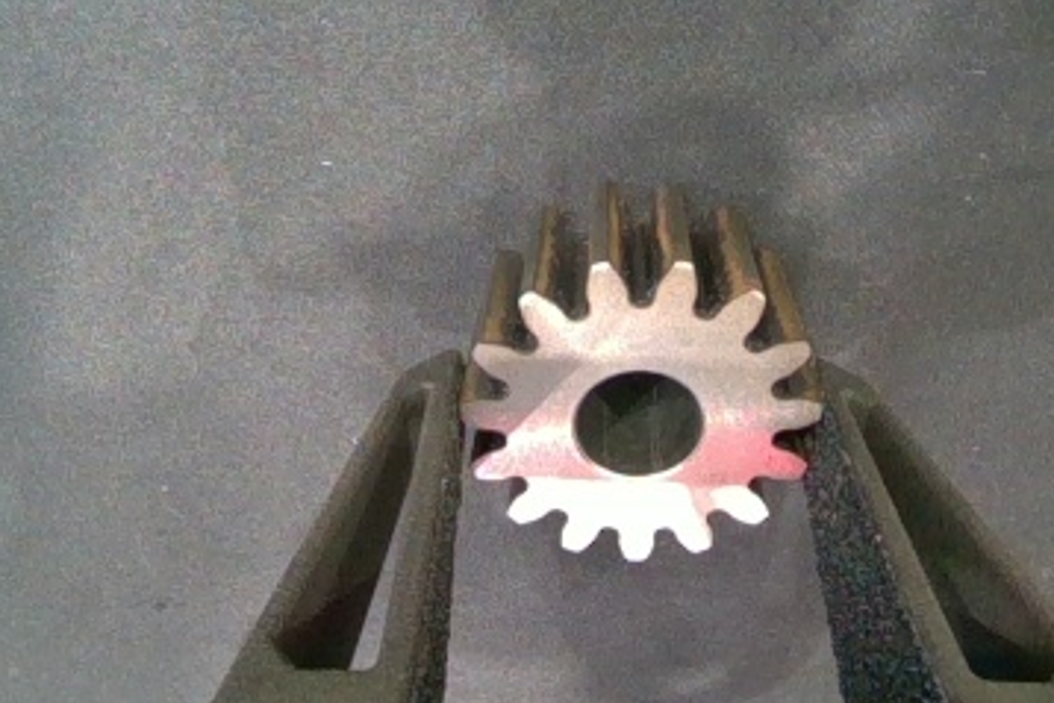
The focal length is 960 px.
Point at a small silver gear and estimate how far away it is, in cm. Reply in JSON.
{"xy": [643, 377], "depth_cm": 11.9}
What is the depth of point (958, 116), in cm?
11.5
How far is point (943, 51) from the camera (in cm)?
11.1
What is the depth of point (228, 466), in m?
0.148
